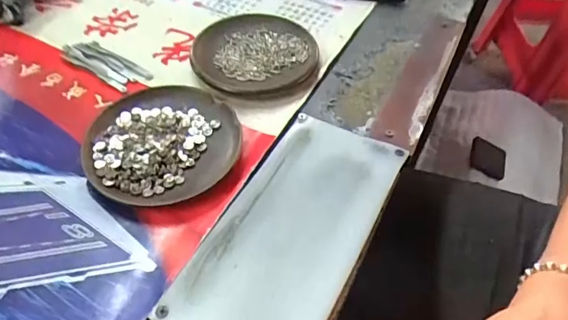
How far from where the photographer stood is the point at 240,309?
0.883ft

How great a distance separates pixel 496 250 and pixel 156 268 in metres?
0.292

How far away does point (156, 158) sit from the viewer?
0.326 meters

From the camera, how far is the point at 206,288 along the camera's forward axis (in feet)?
0.901

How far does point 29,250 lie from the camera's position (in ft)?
0.975

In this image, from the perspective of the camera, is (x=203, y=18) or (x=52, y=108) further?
(x=203, y=18)

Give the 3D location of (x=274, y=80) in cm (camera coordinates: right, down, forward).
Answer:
(-0.8, -7.2, 40.2)

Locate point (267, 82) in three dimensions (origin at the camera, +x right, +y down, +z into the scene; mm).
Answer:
(-15, -69, 398)

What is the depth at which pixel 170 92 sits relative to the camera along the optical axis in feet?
1.234

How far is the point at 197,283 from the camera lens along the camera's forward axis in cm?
27.6

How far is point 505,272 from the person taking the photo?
1.292 feet

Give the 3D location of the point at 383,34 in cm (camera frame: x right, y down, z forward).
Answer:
(10.2, -12.9, 46.0)

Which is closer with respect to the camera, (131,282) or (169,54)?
(131,282)

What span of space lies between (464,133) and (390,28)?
74.5 centimetres

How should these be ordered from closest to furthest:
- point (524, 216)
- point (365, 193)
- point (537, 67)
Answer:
point (365, 193), point (524, 216), point (537, 67)

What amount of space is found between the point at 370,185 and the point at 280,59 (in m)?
0.159

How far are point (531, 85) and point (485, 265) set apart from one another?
93.4cm

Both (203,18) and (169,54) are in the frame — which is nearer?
(169,54)

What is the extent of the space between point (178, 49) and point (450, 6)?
0.302 m

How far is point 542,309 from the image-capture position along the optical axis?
0.233 metres

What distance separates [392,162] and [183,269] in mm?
172

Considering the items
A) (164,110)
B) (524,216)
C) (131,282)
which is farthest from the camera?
(524,216)

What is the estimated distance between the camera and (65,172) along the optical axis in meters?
0.337
